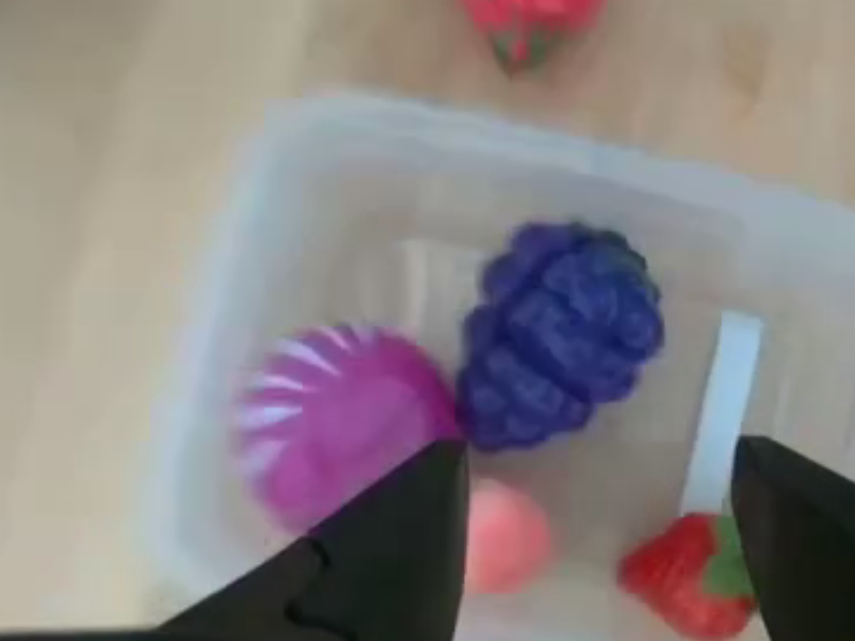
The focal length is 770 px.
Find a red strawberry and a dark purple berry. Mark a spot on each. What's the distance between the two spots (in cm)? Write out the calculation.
Red strawberry: at (691, 580), depth ≈ 19.0 cm
Dark purple berry: at (563, 334), depth ≈ 18.0 cm
Gap in the image plane ≈ 6.8 cm
Depth gap = 19.0 − 18.0 = 1.0 cm
Total distance = √(gap in the image plane² + depth gap²) = √(6.8² + 1.0²) = 6.9 cm
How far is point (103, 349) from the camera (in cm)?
22.3
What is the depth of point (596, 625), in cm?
21.7
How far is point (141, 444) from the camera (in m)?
0.22
